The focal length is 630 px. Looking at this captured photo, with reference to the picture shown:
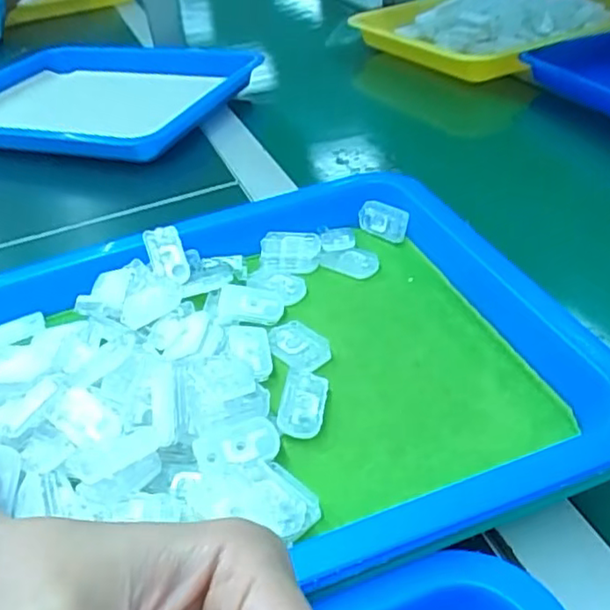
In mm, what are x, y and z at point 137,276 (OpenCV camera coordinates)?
(-101, -17, 384)

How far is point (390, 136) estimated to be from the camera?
89.8 centimetres

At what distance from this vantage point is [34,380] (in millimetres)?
314

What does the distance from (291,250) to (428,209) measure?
9.2 centimetres

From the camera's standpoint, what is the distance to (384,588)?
22.4 centimetres

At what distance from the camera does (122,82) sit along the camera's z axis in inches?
32.74

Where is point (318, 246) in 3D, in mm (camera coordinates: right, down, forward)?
(9, -37, 405)

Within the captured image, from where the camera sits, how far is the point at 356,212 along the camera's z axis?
0.427 m

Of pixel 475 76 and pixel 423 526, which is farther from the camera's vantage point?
pixel 475 76

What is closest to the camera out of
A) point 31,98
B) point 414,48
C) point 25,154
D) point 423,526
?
point 423,526

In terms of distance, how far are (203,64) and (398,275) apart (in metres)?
0.472

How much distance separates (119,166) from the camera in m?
0.601

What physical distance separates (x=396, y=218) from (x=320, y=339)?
115mm

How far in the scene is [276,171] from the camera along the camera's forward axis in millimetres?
630

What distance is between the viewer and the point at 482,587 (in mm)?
219

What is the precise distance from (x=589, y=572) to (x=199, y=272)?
26.5 cm

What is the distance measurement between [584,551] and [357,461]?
99 mm

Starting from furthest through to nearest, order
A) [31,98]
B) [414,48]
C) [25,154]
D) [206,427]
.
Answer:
[31,98] > [414,48] > [25,154] > [206,427]

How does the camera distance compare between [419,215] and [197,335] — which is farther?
[419,215]

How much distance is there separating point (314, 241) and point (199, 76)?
45.0cm

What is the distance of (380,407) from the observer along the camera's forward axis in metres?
0.312

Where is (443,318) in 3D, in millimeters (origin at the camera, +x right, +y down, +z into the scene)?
(77, 8, 353)

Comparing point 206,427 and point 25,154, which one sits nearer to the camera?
point 206,427
